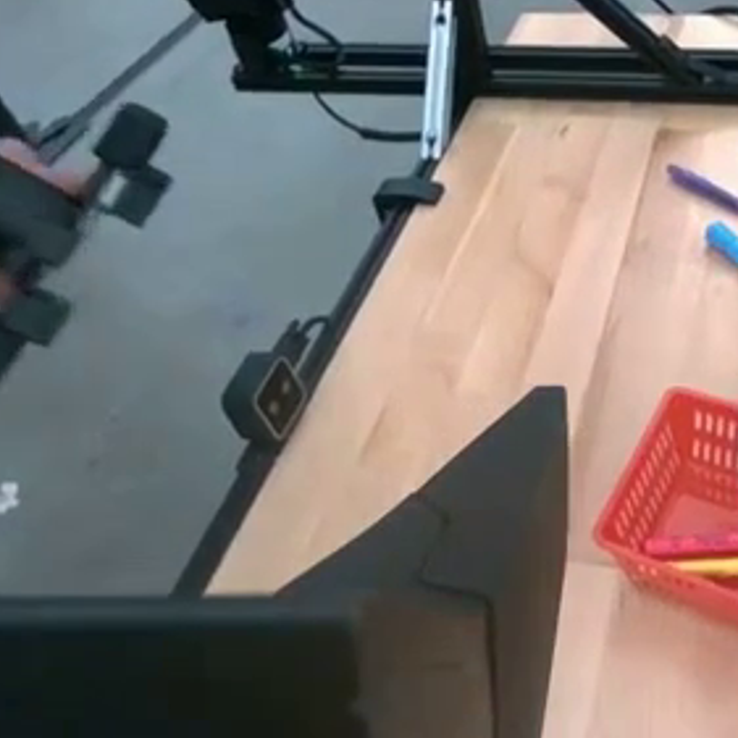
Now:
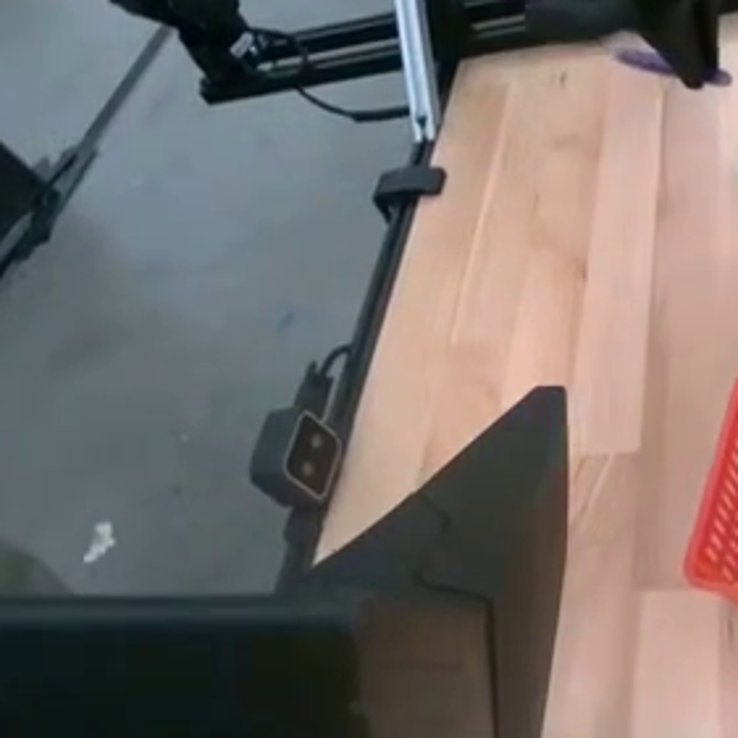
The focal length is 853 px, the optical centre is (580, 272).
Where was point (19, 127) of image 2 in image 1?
[19, 88]
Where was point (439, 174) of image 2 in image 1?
[438, 188]
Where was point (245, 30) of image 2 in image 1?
[286, 31]
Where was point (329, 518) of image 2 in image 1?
[281, 459]
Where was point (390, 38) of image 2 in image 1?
[416, 65]
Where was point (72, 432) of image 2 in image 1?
[1, 387]
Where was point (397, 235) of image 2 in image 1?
[390, 232]
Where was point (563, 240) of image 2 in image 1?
[537, 263]
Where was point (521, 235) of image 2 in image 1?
[501, 252]
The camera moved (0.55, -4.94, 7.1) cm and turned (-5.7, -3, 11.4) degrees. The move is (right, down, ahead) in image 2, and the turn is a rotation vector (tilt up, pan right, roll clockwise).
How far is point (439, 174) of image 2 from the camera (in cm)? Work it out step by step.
Match in image 1: (438, 188)
Lens distortion: small
Without the rotation = (438, 188) rotated by (5.7, 3, -11.4) degrees = (459, 128)
Parallax in y = 128 − 174 = -46 px
Pixels from centre = 128 − 272 = -144 px
Depth = (focal length × move down − pixels from centre × move ahead) ÷ parallax = (853 × (-4.94) − (-144) × 7.1) ÷ (-46) = (-4213.82 − (-1022.4)) ÷ (-46) = -3191.42 ÷ (-46) = 69.4 cm
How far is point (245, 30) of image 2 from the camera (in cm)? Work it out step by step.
Match in image 1: (286, 31)
Lens distortion: small
Without the rotation = (286, 31) rotated by (5.7, 3, -11.4) degrees = (276, 3)
Parallax in x = 276 − 245 = 31 px
Pixels from centre = 276 − 580 = -304 px
Depth = (focal length × move right − pixels from centre × move ahead) ÷ parallax = (853 × 0.55 − (-304) × 7.1) ÷ 31 = (469.15 − (-2158.4)) ÷ 31 = 2627.55 ÷ 31 = 84.8 cm
